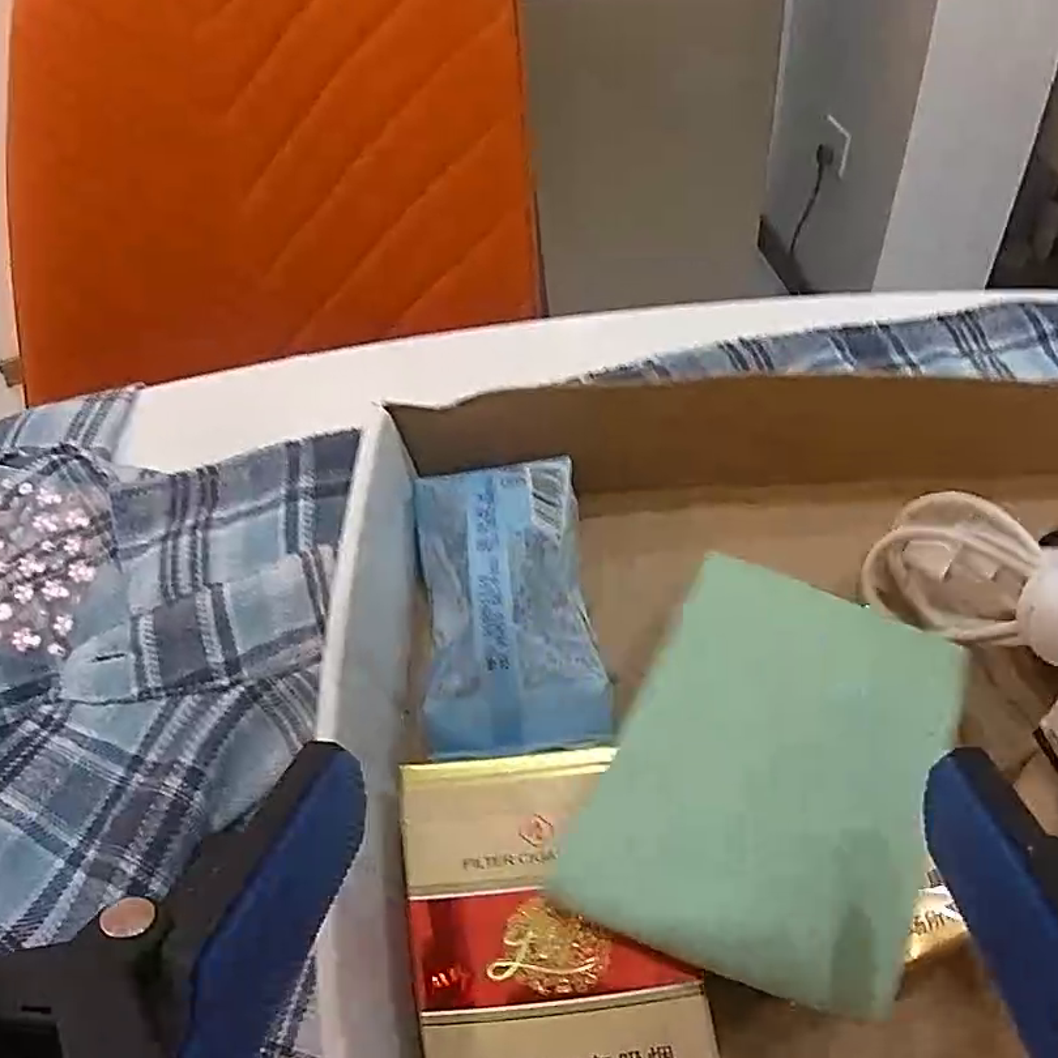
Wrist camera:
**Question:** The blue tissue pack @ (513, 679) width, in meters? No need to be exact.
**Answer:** About 0.03 meters.

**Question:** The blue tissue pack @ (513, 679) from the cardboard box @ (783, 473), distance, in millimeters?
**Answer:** About 105 millimeters.

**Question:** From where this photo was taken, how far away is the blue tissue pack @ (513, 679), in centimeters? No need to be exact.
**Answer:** About 16 centimeters.

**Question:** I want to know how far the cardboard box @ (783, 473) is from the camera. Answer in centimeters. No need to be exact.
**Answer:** About 23 centimeters.

